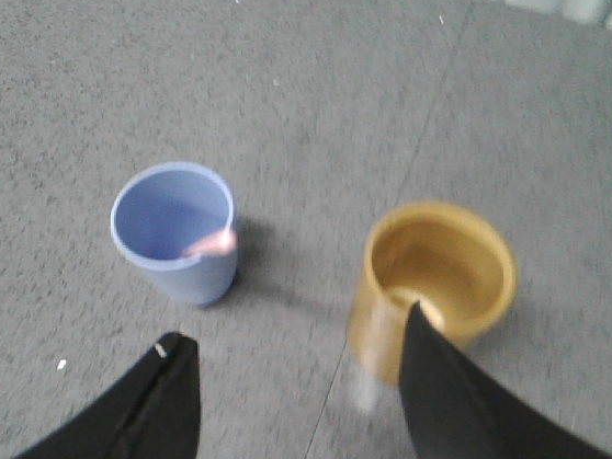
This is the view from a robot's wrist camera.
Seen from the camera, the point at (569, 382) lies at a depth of 40.2 centimetres.
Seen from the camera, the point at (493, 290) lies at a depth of 31.2 centimetres.
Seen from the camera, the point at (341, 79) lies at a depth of 54.4 centimetres.
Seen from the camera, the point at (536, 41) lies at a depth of 57.2 centimetres.
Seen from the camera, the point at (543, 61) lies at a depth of 55.7 centimetres.
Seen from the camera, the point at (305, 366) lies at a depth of 40.4 centimetres.
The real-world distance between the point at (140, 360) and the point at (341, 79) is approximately 48.4 centimetres.
